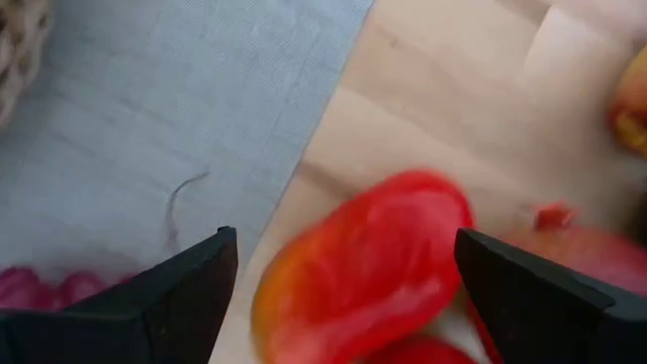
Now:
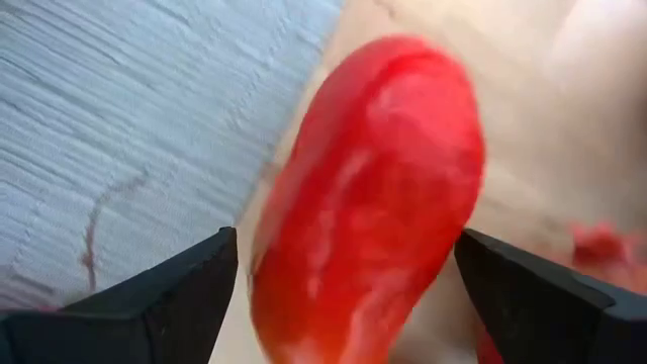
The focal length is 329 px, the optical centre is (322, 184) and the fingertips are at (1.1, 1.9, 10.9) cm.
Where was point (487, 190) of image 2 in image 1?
[472, 179]
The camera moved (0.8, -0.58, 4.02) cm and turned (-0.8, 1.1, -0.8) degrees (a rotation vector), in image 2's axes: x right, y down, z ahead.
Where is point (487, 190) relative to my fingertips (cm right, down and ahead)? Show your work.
Match in image 1: (472, 179)
Lens distortion: small
Without the rotation = (472, 179) rotated by (0.8, -1.1, 0.8) degrees = (465, 177)
Parallax in x = 465 - 487 = -22 px
Pixels from centre = 465 - 322 = 143 px
Depth = (focal length * move right - pixels from centre * move ahead) / parallax = (329 * 0.8 - 143 * 4.02) / (-22) = (263.2 - 574.86) / (-22) = -311.66 / (-22) = 14.2 cm
Right of the camera = (x - centre x) * depth / focal length = (487 - 322) * 14.2 / 329 = 7.1 cm
Down from the camera = (y - centre y) * depth / focal length = (190 - 184) * 14.2 / 329 = 0.3 cm
Offset = (right, down, depth) - fingertips = (7.1, 0.3, 14.2) - (1.1, 1.9, 10.9) = (6.0, -1.6, 3.3) cm
Between the fingers? no
